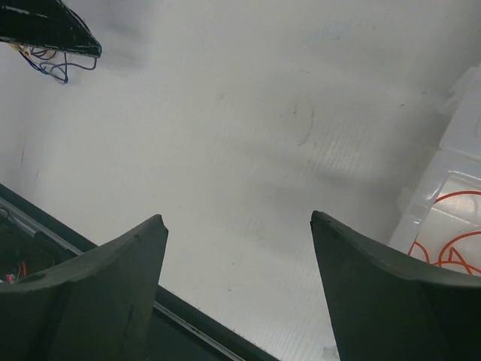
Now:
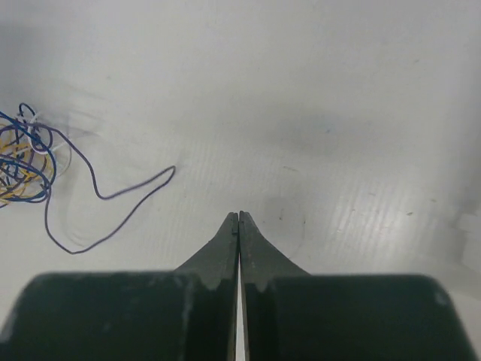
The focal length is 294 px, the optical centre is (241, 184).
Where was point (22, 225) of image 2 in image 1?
[106, 127]
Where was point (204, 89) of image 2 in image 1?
[240, 10]
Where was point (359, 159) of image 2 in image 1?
[362, 60]
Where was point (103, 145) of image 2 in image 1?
[163, 62]
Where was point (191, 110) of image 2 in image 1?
[229, 29]
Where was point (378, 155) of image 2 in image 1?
[378, 55]
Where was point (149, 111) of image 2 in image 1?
[198, 32]
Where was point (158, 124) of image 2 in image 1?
[204, 42]
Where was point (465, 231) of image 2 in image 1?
[449, 117]
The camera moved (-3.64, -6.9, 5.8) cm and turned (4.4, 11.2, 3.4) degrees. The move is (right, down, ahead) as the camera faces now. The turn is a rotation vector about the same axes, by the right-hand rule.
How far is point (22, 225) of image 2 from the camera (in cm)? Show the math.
In image 1: (106, 127)
Lens distortion: small
Corrected for the turn = (106, 127) rotated by (-4.4, -11.2, -3.4) degrees = (28, 155)
Parallax in y = 155 − 225 = -70 px
Pixels from centre = 155 − 184 = -29 px
Depth = (focal length × move down − pixels from centre × move ahead) / parallax = (294 × (-6.9) − (-29) × 5.8) / (-70) = (-2028.6 − (-168.2)) / (-70) = -1860.4 / (-70) = 26.6 cm
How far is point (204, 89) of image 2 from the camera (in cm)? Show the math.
In image 1: (240, 10)
Lens distortion: small
Corrected for the turn = (240, 10) rotated by (-4.4, -11.2, -3.4) degrees = (173, 38)
Parallax in y = 38 − 89 = -51 px
Pixels from centre = 38 − 184 = -146 px
Depth = (focal length × move down − pixels from centre × move ahead) / parallax = (294 × (-6.9) − (-146) × 5.8) / (-51) = (-2028.6 − (-846.8)) / (-51) = -1181.8 / (-51) = 23.2 cm
